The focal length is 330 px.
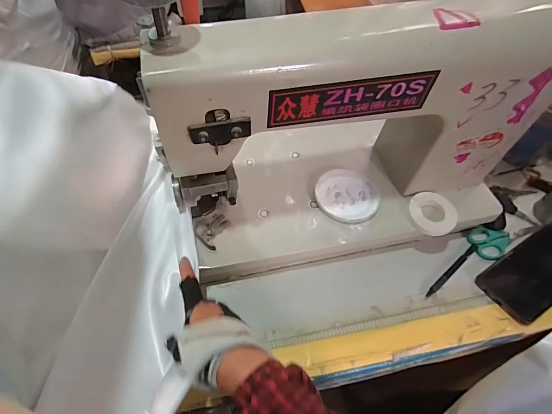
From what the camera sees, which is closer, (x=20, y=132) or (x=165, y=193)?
(x=20, y=132)

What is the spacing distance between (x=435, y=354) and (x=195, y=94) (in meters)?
0.428

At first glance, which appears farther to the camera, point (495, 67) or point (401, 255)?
point (401, 255)

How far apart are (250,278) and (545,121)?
0.533 m

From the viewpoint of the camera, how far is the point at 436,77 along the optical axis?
0.334 m

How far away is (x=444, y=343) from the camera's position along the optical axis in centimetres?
44.7

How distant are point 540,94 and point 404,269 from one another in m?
0.263

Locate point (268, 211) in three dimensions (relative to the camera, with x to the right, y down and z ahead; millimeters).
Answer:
(-12, 7, 479)

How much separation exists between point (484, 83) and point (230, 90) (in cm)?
26.1

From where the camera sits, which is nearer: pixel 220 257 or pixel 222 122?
pixel 222 122

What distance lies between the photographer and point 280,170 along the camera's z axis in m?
0.524

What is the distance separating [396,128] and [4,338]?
0.571 m

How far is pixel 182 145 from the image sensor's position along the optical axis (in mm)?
325

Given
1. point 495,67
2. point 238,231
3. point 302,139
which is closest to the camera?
point 495,67

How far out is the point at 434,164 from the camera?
1.489ft

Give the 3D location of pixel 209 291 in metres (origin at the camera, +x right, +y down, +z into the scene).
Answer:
(-0.096, 0.120, 0.457)

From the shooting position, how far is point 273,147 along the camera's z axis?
551 millimetres

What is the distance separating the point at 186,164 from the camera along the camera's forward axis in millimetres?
350

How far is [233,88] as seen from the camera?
0.936 feet

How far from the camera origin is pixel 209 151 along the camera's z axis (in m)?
0.339

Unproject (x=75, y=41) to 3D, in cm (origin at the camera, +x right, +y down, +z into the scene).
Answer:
(-79.6, -65.9, 121.9)

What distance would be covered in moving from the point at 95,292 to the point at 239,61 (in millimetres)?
334

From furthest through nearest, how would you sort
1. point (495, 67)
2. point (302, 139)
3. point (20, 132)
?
point (302, 139) → point (495, 67) → point (20, 132)
